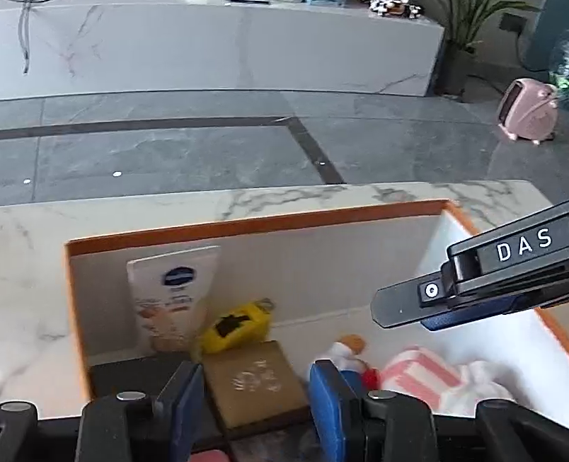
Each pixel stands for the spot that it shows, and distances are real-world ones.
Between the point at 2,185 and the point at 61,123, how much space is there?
0.336 metres

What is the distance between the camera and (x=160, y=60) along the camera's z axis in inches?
63.82

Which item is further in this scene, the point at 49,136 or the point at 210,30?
the point at 210,30

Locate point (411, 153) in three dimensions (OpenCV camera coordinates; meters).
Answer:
(0.409, -0.251, 1.659)

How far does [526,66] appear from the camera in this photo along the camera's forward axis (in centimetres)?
245.6

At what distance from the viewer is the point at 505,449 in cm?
7.7

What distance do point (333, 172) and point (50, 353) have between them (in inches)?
45.83

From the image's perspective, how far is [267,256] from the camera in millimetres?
385

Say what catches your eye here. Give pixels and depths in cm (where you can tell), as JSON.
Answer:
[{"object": "white lotion tube", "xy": [174, 295], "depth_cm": 34.0}, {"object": "yellow tape measure", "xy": [236, 327], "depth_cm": 36.8}, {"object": "orange-rimmed box", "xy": [259, 224], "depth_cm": 36.4}, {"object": "long white TV bench", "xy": [117, 44], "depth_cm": 153.7}, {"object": "small doll", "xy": [347, 354]}, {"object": "brown carton", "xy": [255, 390], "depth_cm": 33.8}]

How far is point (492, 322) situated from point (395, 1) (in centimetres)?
173.8

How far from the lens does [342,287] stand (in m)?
0.446

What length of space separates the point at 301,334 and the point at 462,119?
1740 mm

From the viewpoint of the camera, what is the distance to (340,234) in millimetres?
401

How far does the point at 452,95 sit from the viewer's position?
2.139 metres

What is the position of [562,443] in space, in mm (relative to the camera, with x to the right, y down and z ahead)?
(49, 36, 78)

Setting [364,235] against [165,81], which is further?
[165,81]

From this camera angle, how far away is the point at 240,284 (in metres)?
0.394
